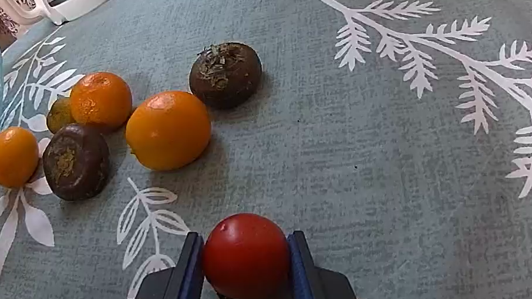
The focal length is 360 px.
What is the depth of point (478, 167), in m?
0.121
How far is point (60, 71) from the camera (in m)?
0.312
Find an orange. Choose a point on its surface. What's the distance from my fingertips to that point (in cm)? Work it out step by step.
Where the fingertips would meet: pixel (248, 250), depth ~ 12.9 cm
Orange: pixel (168, 130), depth ~ 16.2 cm
Forward = object depth - fingertip depth = 16.2 - 12.9 = 3.3 cm
Right of the fingertips ~ -3.6 cm
Down from the fingertips ~ -4.6 cm
Distance = sqrt(forward**2 + right**2 + down**2) = sqrt(3.3**2 + (-3.6)**2 + (-4.6)**2) = 6.7 cm
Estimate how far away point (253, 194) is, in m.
0.153
